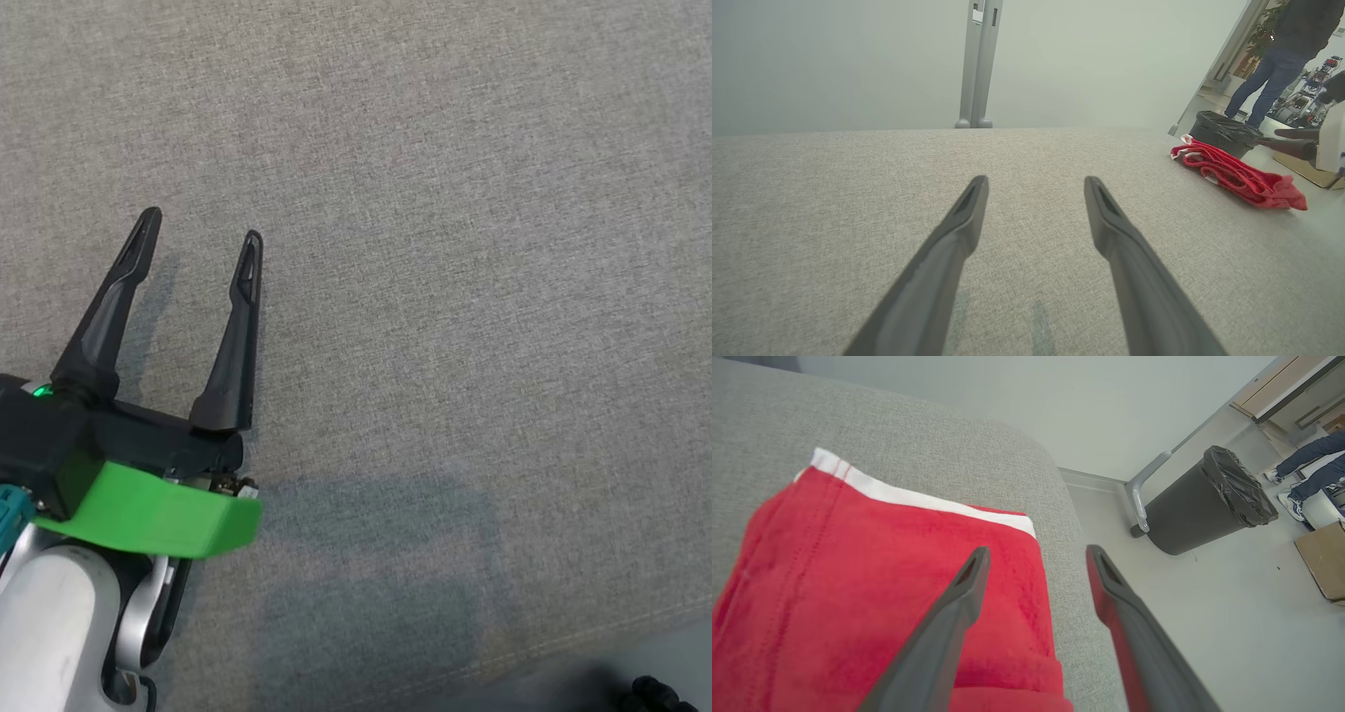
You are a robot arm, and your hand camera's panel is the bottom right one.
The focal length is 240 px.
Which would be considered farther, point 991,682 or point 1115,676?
point 1115,676

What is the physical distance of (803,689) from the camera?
82 mm

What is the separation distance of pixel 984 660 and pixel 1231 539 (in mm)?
1456

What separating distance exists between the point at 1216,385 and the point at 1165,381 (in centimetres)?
15.1

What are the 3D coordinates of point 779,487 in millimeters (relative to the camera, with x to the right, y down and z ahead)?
(-155, -29, 145)

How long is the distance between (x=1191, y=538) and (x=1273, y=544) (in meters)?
0.99

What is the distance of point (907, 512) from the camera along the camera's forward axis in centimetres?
13.9

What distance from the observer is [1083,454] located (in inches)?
28.88

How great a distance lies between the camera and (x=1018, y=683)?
0.384 feet

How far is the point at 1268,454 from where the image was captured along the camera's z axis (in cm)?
246.1

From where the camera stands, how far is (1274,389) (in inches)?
111.51

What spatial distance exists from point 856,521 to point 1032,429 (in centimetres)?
57.8

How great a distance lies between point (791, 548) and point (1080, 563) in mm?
206

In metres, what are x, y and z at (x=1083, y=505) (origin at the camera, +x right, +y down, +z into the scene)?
(0.198, -0.098, 0.865)

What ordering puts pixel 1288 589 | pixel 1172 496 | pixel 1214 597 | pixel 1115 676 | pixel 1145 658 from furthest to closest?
pixel 1288 589 → pixel 1214 597 → pixel 1172 496 → pixel 1115 676 → pixel 1145 658

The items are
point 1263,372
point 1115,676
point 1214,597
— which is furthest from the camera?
point 1214,597

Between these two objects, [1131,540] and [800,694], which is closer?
[800,694]

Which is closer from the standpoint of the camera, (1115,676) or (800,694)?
(800,694)

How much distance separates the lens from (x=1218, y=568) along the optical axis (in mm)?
1001

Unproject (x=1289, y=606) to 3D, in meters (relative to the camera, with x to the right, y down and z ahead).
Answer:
(1.242, 0.346, 1.089)

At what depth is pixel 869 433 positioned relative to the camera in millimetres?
199

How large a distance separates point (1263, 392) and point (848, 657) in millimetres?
4474

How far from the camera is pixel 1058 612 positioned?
0.19 metres
